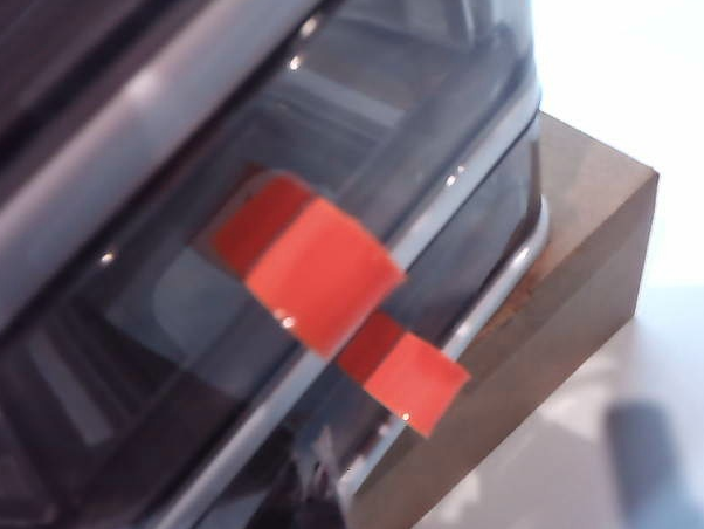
the spot at [531, 283] camera distance: 140 mm
depth reading for the spot at [528, 255]: 136 mm
sensor-to-spot at [512, 488] distance: 199 mm
closer to viewer the spot at [406, 212] vs the spot at [692, 163]: the spot at [406, 212]
farther one between the spot at [635, 510] and the spot at [382, 321]: the spot at [635, 510]
the spot at [531, 283] ↔ the spot at [692, 163] distance: 152 mm
